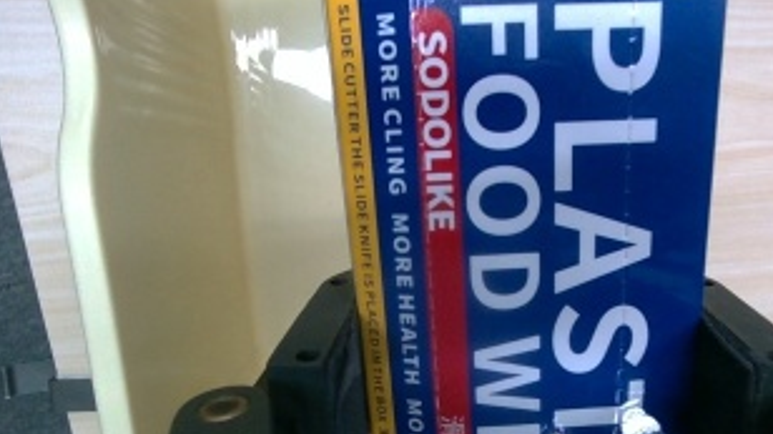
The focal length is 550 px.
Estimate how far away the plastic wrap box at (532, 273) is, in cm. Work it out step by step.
Physical span: about 5.2 cm
Endpoints: (355, 273), (701, 273)
Span in pixels = 701 - 355 = 346 px
Depth = focal length * physical span / span in pixels = 550 * 5.2 / 346 = 8.3 cm
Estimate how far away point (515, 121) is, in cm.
7.6
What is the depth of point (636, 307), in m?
0.083
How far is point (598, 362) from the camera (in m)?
0.085
